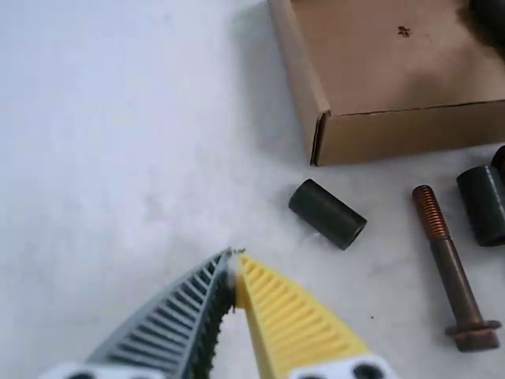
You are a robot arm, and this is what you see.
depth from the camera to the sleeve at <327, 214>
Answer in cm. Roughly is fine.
17 centimetres.
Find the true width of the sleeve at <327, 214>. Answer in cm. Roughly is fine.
2 centimetres.
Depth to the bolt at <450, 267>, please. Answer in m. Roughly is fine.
0.16 metres.
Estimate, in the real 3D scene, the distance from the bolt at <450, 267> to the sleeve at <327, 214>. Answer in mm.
59 millimetres.
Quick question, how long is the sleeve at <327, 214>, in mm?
37 millimetres.
